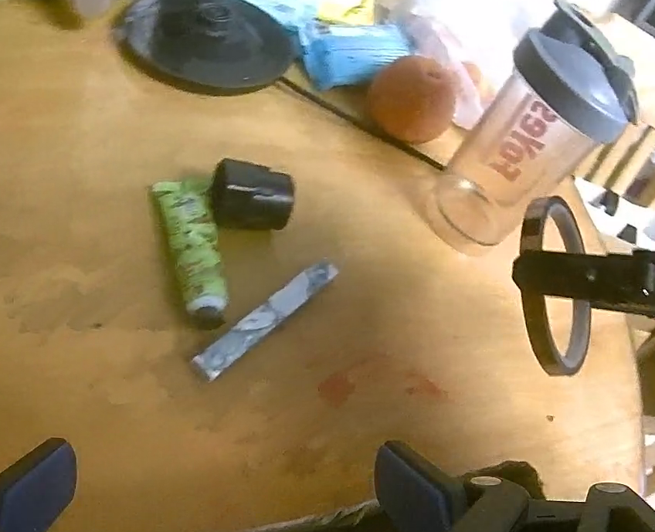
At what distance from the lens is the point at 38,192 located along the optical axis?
33.2cm

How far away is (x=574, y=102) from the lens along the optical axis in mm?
324

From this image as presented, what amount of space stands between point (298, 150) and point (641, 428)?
1.241 feet

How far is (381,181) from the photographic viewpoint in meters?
0.463

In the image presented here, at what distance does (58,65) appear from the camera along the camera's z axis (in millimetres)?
404

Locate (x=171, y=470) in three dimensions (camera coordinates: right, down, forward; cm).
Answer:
(-7.8, 10.4, 27.1)

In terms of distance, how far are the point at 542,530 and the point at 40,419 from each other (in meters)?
0.251

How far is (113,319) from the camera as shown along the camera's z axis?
30.5 cm

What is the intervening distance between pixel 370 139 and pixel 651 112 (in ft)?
1.760

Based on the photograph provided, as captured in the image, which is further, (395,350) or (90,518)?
(395,350)

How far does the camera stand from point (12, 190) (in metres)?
0.324

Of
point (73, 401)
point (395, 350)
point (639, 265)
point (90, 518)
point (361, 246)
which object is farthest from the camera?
point (361, 246)

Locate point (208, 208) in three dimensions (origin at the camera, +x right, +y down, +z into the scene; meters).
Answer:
(-0.074, -0.037, 0.357)

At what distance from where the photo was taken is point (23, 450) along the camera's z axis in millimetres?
244

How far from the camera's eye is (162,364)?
30.2cm

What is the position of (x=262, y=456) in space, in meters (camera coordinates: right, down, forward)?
(-0.033, 0.102, 0.295)

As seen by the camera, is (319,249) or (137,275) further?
(319,249)

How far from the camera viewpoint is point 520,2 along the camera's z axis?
1.838 feet

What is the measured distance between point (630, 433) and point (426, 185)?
277 mm

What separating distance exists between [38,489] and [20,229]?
0.835ft

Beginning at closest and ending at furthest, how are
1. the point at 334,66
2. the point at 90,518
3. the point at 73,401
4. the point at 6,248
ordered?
the point at 90,518 → the point at 73,401 → the point at 6,248 → the point at 334,66

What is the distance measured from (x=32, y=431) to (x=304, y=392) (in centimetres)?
15.5

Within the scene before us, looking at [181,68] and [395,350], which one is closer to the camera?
[395,350]
